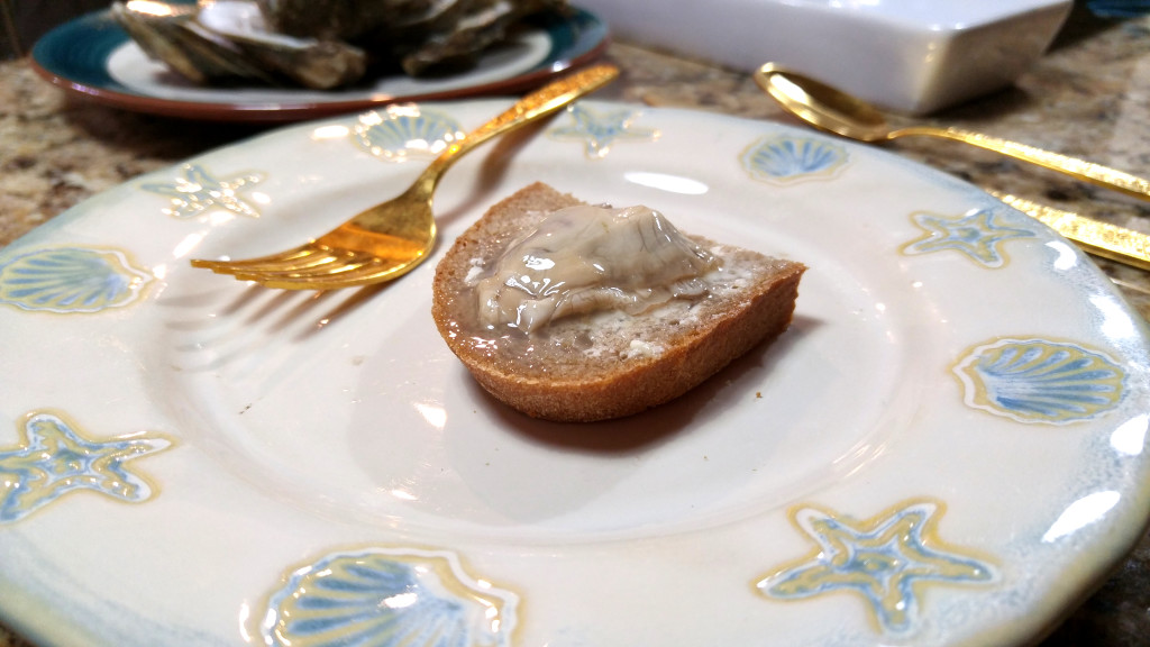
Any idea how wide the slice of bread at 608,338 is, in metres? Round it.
Close to 0.05m.
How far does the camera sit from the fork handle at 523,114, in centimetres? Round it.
Estimated at 36cm.
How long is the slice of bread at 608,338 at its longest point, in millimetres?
About 85mm, I think.
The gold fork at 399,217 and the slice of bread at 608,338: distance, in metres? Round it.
Somewhere around 0.10m.
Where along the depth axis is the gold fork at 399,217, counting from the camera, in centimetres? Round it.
Its depth is about 32cm.
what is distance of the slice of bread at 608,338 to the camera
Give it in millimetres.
The slice of bread at 608,338 sits about 254mm away.
